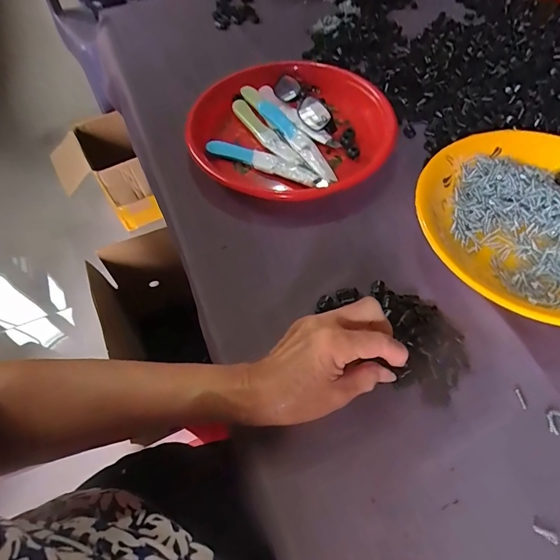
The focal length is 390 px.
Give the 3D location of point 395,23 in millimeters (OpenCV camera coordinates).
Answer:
(183, -406, 625)

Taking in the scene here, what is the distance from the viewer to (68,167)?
121.1 cm

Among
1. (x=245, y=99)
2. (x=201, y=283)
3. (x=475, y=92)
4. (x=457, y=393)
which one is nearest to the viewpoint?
(x=457, y=393)

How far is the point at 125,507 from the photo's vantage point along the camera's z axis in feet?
1.134

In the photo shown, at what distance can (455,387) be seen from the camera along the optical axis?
334 mm

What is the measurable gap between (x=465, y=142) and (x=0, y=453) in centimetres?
54.4

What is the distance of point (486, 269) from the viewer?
388 millimetres

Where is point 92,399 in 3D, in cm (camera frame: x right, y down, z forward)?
(-14.3, 9.1, 30.1)

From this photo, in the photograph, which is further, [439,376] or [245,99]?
[245,99]

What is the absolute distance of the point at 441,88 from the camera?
51.3 cm

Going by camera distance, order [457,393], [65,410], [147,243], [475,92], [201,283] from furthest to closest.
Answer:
[147,243]
[475,92]
[201,283]
[457,393]
[65,410]

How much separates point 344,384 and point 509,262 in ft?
0.734

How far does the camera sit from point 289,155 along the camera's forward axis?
485mm

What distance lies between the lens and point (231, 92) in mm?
538

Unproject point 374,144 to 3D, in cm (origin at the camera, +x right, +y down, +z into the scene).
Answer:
(11.3, -16.1, 46.8)

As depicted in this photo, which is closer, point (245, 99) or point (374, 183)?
point (374, 183)

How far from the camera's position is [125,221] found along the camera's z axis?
1.135 m

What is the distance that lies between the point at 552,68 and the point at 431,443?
467 mm

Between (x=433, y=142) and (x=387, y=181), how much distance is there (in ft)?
0.339

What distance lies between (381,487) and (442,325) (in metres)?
0.149

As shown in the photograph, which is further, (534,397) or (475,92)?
(475,92)

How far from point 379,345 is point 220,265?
202 millimetres

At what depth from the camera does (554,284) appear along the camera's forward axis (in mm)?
369
